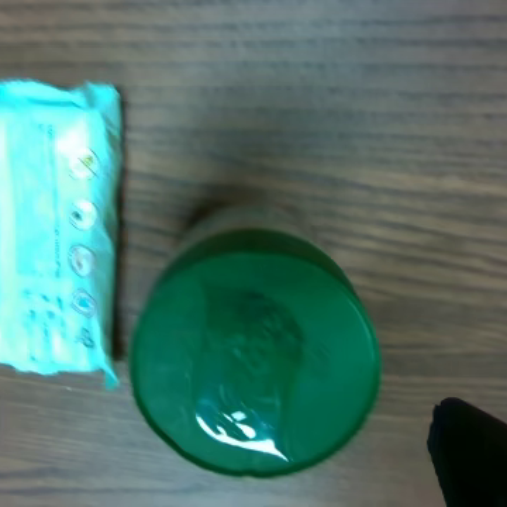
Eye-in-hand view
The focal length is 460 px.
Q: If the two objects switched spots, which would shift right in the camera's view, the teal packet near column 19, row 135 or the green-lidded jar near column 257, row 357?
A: the teal packet
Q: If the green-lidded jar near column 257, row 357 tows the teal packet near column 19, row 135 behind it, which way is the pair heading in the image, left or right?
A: right
